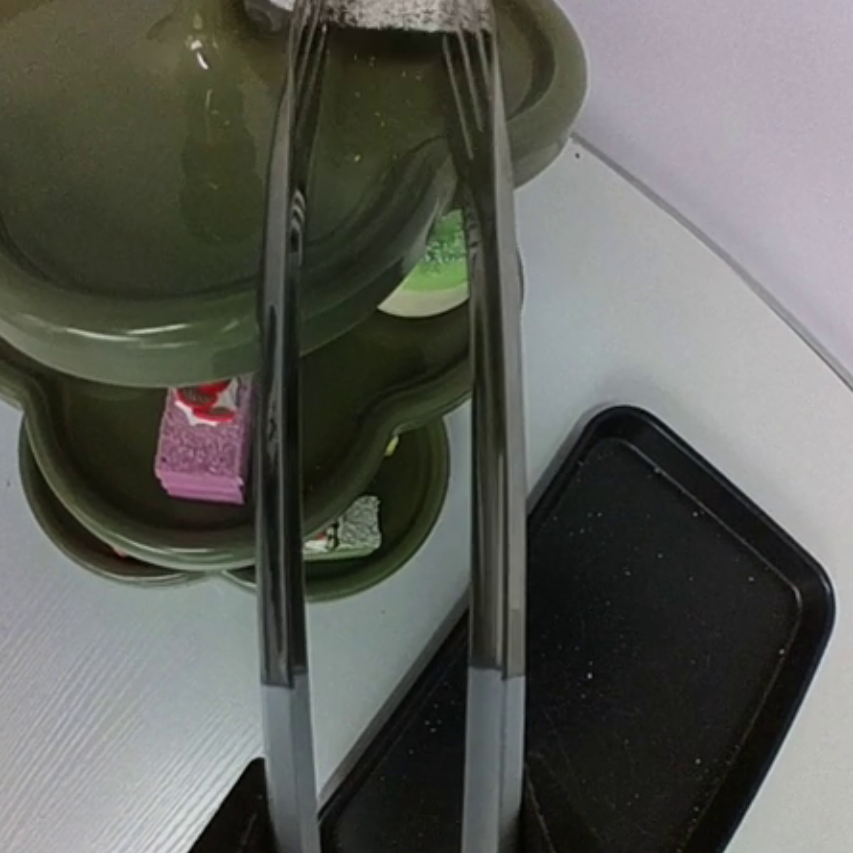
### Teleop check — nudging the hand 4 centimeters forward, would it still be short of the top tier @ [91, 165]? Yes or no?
yes

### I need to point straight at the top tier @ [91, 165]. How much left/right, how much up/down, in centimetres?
7.2 left, 9.0 up

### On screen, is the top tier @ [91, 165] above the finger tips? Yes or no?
yes

